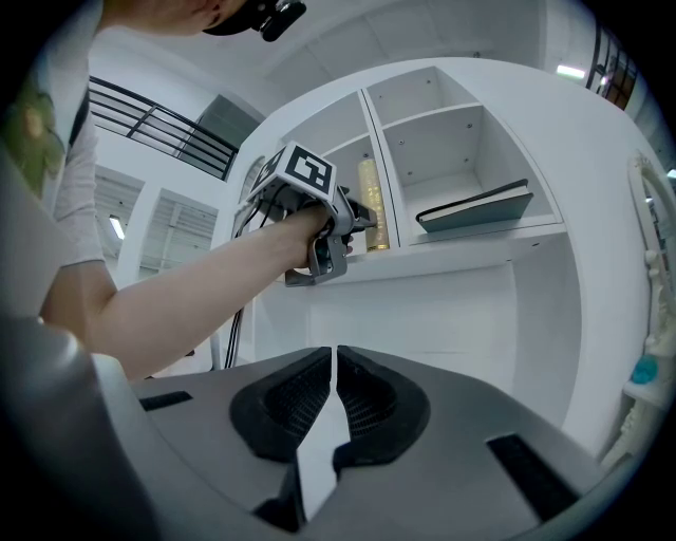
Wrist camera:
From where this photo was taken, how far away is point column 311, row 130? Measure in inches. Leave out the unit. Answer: 22.0
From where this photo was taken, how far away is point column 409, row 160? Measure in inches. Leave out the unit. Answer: 15.4
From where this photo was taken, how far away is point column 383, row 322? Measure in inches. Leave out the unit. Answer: 18.3
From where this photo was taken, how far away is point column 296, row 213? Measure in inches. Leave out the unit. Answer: 7.3
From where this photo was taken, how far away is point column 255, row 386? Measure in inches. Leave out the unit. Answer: 2.2
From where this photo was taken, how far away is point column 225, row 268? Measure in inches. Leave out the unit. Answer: 5.3
